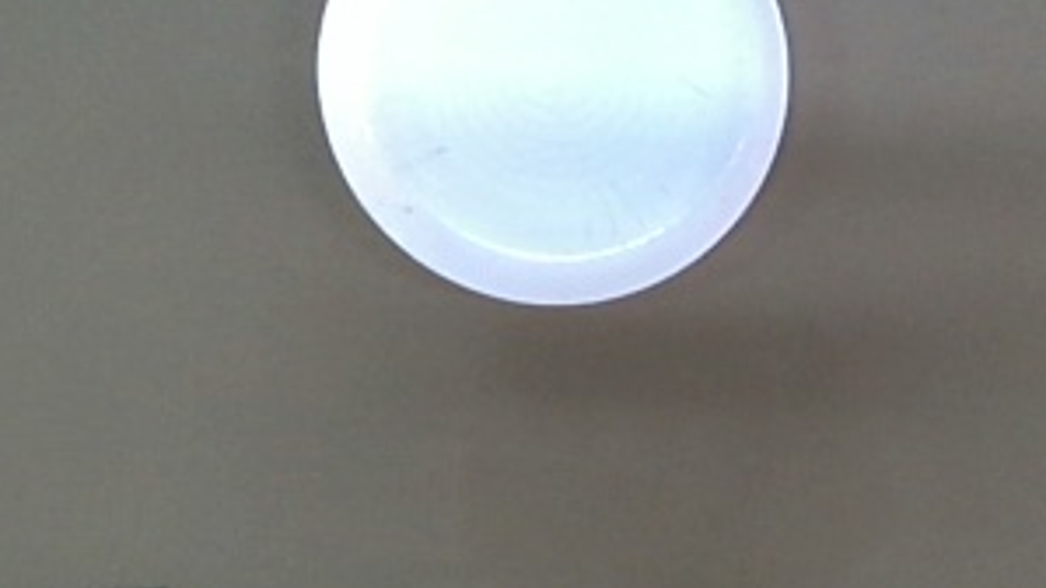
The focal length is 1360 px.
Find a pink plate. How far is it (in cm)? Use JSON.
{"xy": [554, 71], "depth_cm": 54.6}
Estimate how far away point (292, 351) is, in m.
0.573
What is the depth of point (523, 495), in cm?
58.4
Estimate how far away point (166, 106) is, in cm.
55.4
